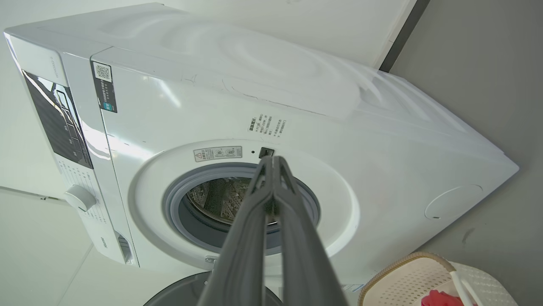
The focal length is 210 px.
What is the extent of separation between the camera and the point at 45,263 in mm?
992

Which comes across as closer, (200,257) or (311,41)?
(200,257)

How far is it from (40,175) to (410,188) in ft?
5.609

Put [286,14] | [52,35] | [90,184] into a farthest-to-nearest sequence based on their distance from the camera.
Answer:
[286,14]
[90,184]
[52,35]

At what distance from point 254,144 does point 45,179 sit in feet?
4.903

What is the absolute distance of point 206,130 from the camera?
0.299 m

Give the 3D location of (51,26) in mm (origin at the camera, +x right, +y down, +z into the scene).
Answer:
(-301, -170, 269)

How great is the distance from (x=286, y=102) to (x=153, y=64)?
179 millimetres

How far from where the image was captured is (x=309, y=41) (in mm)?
770

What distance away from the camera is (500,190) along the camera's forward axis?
0.395 meters

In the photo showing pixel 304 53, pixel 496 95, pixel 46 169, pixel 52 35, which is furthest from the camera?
pixel 46 169

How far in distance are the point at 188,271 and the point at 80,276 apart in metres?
0.867

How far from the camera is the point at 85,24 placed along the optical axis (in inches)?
12.10

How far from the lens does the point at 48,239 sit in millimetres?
1076

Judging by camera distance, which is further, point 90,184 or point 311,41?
point 311,41

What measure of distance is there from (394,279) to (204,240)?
0.467 meters

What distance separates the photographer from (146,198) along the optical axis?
41.9cm

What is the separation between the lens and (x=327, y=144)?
0.316 meters

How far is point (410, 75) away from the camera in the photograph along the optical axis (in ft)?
2.356

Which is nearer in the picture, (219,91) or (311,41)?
(219,91)

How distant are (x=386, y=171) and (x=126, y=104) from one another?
408 millimetres

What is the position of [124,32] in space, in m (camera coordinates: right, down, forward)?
(-0.229, -0.186, 0.322)

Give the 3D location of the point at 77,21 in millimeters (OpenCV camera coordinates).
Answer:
(-299, -201, 308)
